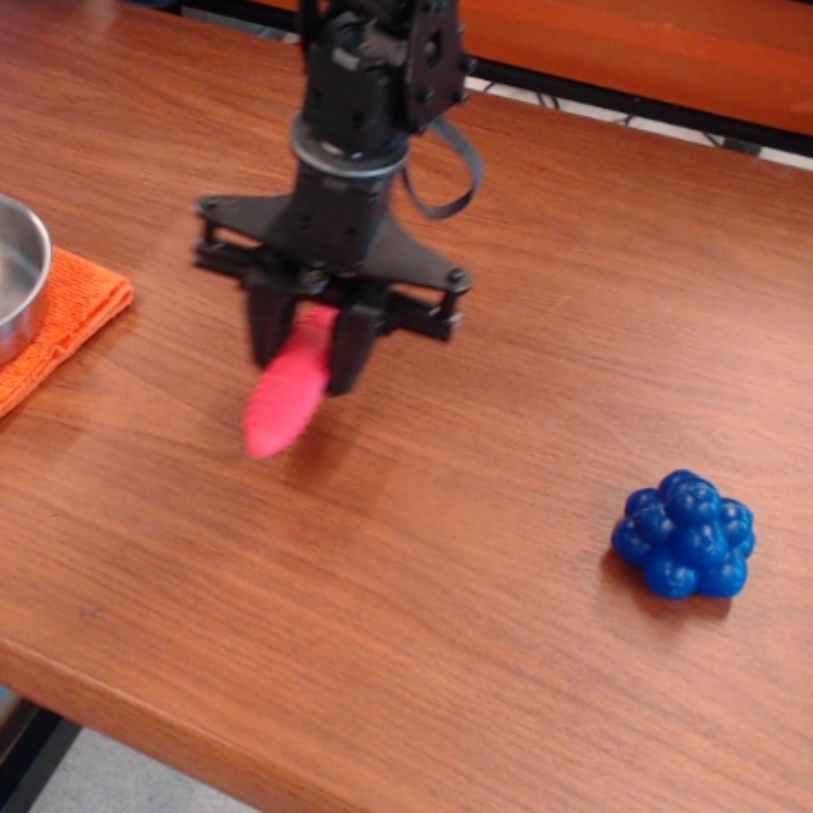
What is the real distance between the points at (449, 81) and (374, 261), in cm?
7.1
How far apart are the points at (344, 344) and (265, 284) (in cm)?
3.7
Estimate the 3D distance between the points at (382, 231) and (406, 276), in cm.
2.4
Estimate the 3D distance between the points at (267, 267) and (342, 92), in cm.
8.3
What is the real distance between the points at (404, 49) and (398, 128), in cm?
2.5
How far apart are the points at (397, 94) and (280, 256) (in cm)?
8.5
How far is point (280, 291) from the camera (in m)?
0.41
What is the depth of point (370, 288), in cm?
41.0
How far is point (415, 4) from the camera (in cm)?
31.7
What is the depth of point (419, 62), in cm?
33.3
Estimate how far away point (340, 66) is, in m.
0.35
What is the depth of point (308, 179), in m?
0.38
